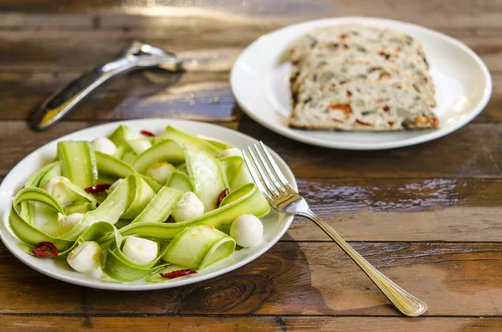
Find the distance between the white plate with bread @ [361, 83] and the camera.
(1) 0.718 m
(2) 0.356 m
1
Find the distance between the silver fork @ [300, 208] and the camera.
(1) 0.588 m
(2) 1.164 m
1
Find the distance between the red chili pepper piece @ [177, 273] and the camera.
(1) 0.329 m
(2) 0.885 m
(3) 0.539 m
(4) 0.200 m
3
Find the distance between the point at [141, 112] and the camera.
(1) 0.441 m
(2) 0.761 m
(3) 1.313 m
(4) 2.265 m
2
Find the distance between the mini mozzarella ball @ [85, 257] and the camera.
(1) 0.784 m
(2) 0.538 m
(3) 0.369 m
2
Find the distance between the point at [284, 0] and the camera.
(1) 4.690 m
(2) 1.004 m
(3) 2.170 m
2
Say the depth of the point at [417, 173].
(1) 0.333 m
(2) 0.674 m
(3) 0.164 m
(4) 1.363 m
2
